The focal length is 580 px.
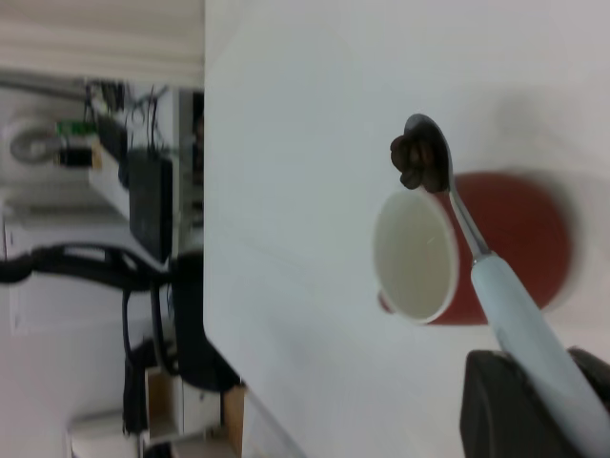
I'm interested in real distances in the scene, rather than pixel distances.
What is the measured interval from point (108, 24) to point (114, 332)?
98.18 inches

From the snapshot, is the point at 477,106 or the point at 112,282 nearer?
the point at 477,106

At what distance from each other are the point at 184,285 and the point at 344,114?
1.57m

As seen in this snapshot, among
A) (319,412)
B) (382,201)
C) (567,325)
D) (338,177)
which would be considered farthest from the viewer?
(319,412)

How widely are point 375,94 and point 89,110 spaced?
79.55 inches

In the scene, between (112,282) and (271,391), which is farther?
(112,282)

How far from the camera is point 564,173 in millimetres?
334

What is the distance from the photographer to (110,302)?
2923 mm

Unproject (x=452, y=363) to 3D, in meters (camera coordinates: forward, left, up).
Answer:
(0.432, -0.113, -0.096)

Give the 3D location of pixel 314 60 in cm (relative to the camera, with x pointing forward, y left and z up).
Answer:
(57.9, -1.4, 17.3)

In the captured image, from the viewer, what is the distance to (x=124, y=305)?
2559 mm

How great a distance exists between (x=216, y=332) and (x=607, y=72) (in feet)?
2.37

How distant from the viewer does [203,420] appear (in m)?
3.35

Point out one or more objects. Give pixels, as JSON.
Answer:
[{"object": "spoon", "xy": [496, 285]}]

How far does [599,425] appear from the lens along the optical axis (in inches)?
4.13

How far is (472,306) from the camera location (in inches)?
11.94

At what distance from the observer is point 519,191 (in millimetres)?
328

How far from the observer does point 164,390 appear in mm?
3304
